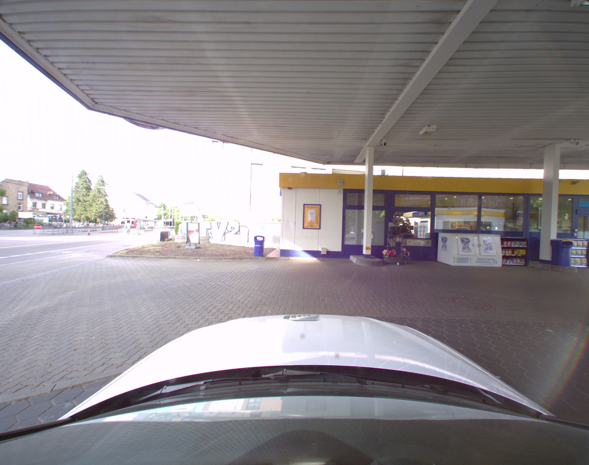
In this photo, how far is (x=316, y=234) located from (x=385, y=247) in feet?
9.51

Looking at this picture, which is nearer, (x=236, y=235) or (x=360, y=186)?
(x=360, y=186)

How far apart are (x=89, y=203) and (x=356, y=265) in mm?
84124

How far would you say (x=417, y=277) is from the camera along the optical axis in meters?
6.52

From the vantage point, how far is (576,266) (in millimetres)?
8497

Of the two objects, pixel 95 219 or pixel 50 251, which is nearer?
pixel 50 251

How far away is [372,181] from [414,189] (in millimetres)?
1765

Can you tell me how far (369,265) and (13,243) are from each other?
26.8 m

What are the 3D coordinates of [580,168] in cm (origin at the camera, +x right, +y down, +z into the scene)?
(1334, -293, 1043)

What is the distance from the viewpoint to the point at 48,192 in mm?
69264

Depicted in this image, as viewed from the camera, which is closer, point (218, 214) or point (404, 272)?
point (404, 272)

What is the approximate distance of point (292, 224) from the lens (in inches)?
369

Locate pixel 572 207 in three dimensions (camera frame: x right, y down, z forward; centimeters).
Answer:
(1122, -95, 903)

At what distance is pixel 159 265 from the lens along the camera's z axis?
8605mm

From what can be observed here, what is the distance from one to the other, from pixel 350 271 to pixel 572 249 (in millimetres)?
9147

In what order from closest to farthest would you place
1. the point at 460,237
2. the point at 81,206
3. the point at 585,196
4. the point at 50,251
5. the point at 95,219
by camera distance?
the point at 460,237, the point at 585,196, the point at 50,251, the point at 81,206, the point at 95,219

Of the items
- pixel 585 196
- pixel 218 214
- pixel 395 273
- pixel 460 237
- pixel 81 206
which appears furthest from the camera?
pixel 81 206

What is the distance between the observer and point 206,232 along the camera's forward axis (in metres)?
19.1

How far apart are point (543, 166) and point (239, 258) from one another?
12467mm

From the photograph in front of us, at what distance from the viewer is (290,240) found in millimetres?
9402

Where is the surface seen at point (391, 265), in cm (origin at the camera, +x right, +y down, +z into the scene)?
(341, 123, 812)

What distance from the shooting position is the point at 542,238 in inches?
332

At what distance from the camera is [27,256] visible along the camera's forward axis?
11.3m
